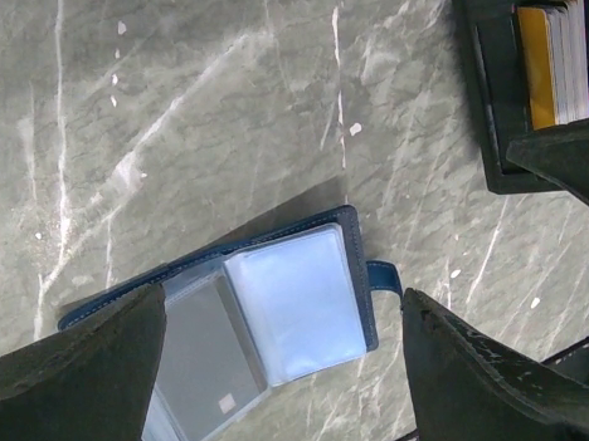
is the gripper right of the orange-gold card at pixel column 534, row 55
A: No B: Yes
=> A
In this picture, how far from the camera is the orange-gold card at pixel column 534, row 55?
A: 5in B: 20in C: 10in
=> C
